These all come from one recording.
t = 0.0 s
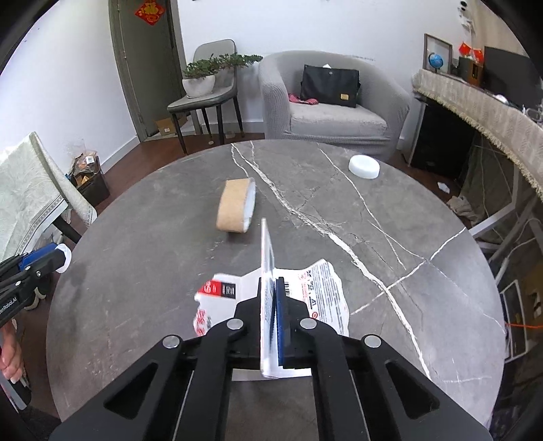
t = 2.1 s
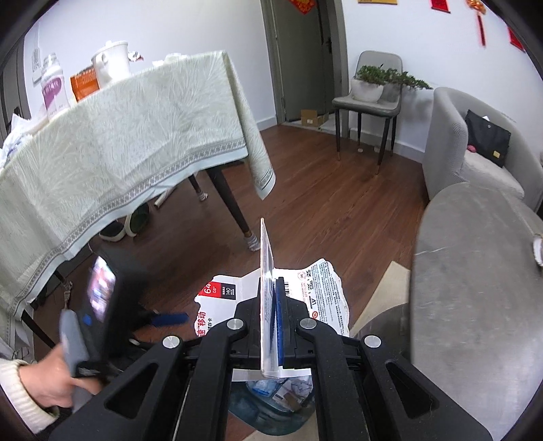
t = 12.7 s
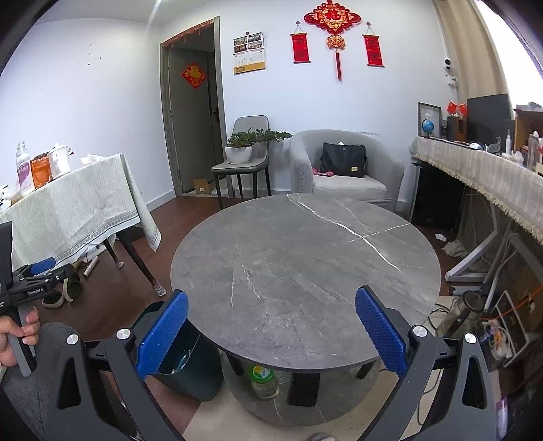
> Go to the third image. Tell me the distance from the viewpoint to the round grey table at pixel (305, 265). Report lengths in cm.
About 30.6 cm
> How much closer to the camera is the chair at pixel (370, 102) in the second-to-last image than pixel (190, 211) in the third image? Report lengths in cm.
92.6 cm
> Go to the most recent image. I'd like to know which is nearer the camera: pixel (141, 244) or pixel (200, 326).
Pixel (200, 326)
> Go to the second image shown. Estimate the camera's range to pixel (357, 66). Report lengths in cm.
About 110.6 cm
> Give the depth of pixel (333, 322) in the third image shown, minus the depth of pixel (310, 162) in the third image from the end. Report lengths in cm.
-4.5 cm
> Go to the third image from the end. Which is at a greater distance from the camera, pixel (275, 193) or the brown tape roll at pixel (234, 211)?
Pixel (275, 193)
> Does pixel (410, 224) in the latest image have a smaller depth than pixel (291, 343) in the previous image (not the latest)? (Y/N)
N
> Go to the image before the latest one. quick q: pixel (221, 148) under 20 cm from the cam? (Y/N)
N
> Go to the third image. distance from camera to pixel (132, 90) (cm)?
About 149.4 cm
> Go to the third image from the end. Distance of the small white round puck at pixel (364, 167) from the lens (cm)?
About 22.4 cm
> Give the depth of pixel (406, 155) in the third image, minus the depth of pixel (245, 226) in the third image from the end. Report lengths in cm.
126.9 cm
